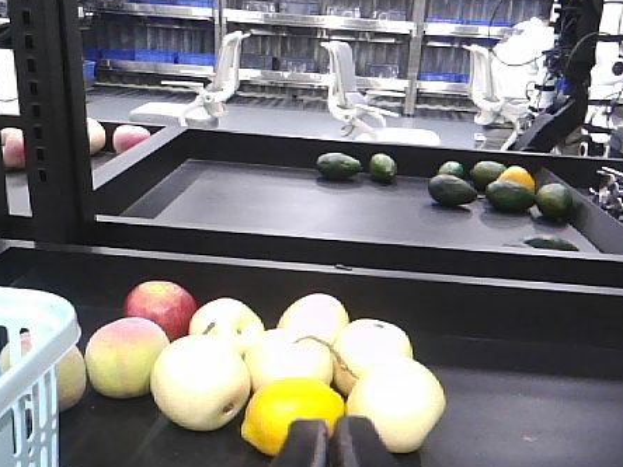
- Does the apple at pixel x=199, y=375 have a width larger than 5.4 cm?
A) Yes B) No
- A
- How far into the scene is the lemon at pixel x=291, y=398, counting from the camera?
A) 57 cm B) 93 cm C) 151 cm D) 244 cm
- A
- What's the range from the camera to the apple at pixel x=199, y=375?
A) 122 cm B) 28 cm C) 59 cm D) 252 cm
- C
